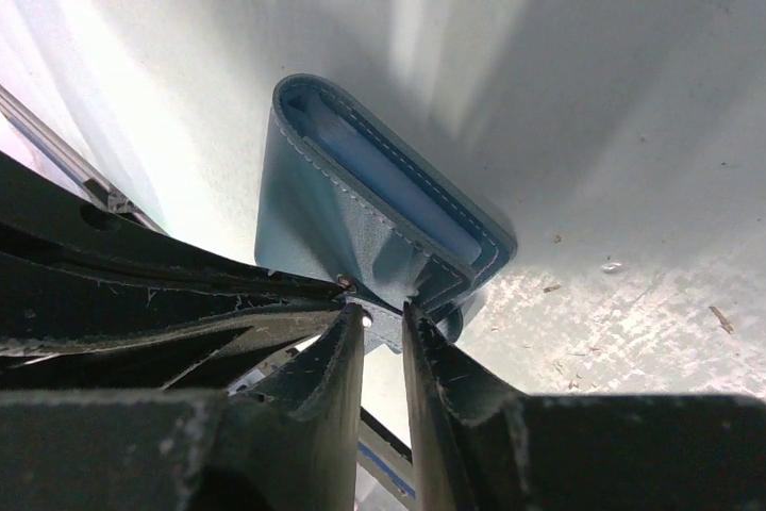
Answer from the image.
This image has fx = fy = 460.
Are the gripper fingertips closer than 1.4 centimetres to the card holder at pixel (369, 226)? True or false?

False

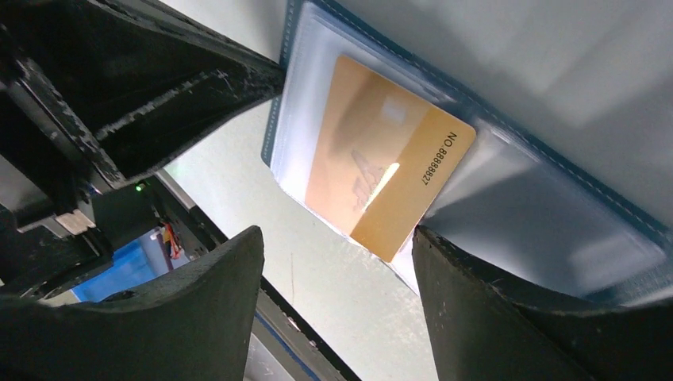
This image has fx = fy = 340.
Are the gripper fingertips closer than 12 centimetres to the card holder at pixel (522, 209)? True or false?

True

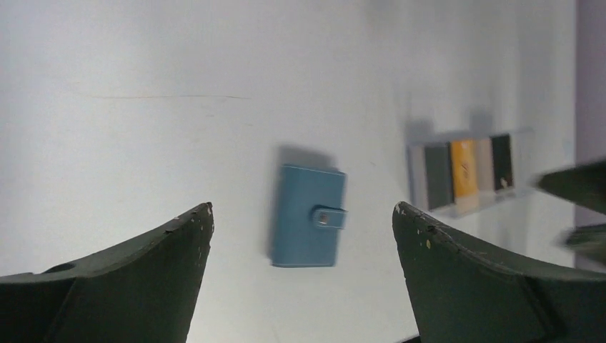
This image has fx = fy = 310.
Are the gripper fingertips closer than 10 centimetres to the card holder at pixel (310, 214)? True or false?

False

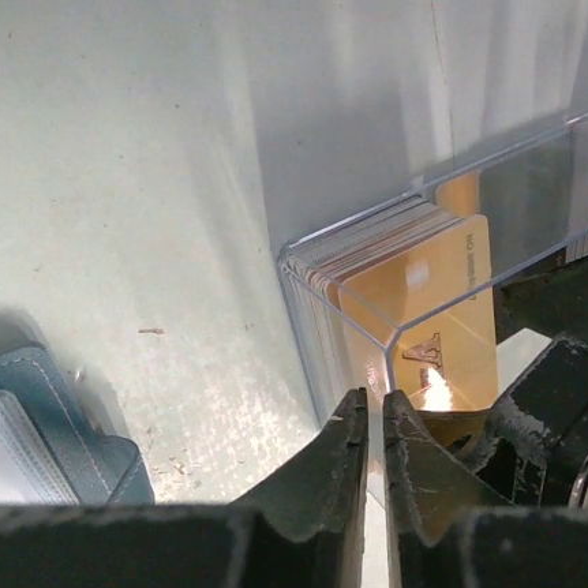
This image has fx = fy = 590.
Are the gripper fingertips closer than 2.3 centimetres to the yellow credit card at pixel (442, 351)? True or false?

False

